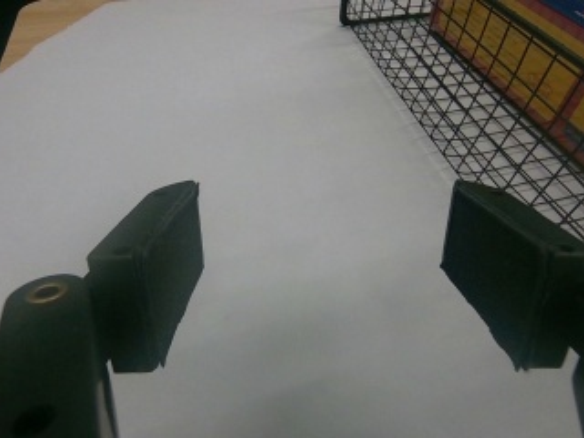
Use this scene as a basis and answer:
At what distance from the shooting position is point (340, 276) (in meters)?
0.16

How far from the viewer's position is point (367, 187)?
19.7 cm

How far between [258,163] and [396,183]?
0.235 feet

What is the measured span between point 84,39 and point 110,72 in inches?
2.31

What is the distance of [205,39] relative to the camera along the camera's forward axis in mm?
300

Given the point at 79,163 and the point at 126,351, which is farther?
the point at 79,163

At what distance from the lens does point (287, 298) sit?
0.509 ft

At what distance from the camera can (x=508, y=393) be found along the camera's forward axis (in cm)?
13.1

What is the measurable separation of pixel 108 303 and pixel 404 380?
10.2cm

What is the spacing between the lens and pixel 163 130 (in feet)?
0.74

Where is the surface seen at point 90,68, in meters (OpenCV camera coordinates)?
(-0.137, -0.102, 0.269)

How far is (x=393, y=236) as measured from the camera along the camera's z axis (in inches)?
6.92

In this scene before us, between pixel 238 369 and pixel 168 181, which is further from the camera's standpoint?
pixel 168 181

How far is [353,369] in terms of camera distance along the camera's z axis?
5.38 inches

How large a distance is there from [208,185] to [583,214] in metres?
0.18

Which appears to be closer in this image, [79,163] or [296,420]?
[296,420]

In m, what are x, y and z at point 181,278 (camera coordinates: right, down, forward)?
(-0.025, 0.014, 0.092)
